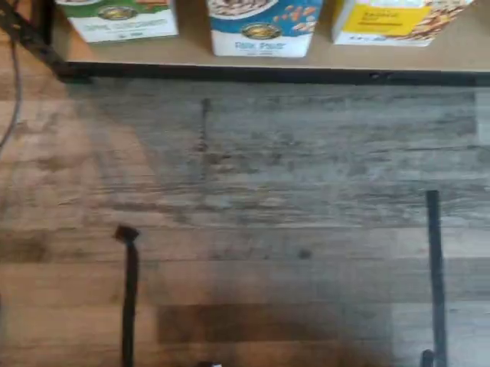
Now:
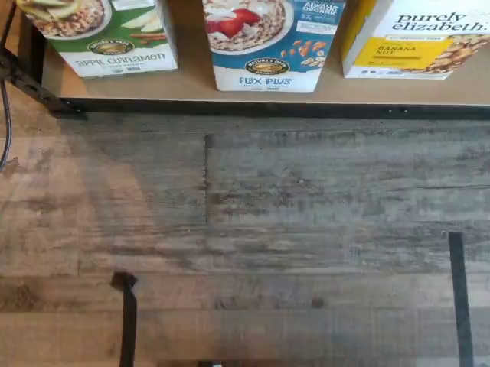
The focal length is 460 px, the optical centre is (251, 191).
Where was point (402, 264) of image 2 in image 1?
[382, 219]
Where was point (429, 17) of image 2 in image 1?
out of view
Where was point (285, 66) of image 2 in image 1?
[278, 31]
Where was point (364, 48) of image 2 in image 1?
[350, 15]
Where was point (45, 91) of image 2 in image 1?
[55, 55]
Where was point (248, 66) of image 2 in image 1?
[243, 30]
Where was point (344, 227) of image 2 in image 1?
[330, 186]
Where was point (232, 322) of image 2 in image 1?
[227, 271]
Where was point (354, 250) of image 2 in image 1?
[339, 206]
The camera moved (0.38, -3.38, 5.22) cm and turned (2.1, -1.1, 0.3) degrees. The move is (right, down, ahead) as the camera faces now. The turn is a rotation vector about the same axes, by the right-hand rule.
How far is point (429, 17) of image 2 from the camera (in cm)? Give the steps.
Match in image 1: out of view, so can't triangulate
Depth ≈ 43.4 cm
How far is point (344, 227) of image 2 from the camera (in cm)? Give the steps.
Match in image 1: (330, 186)
Lens distortion: small
Without the rotation = (330, 186) rotated by (-2.1, 1.1, -0.3) degrees = (339, 202)
Parallax in y = 202 - 227 = -25 px
Pixels from centre = 202 - 191 = 11 px
Depth = (focal length · move down - pixels from centre · move ahead) / parallax = (460 · (-3.38) - 11 · 5.22) / (-25) = (-1554.8 - 57.42) / (-25) = -1612.22 / (-25) = 64.5 cm
